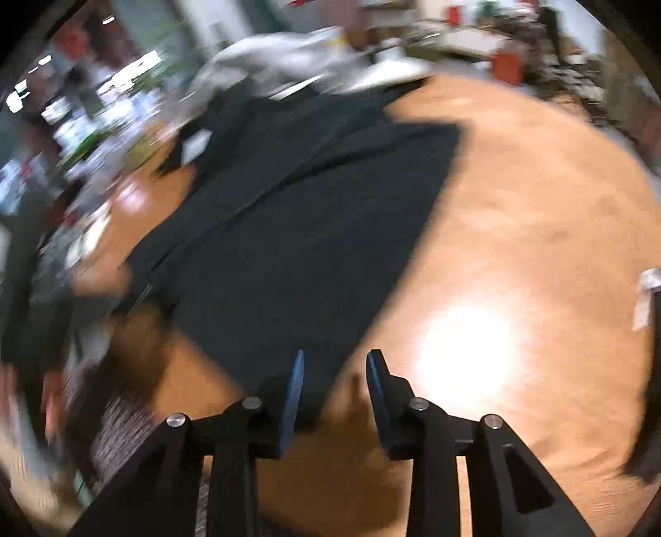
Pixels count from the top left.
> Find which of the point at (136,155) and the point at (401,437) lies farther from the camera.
the point at (136,155)
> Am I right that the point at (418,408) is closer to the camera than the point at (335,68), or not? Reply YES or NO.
YES
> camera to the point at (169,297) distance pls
7.8 in
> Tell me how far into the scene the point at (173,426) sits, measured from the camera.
2.3 in
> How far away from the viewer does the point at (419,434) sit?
2.4 in
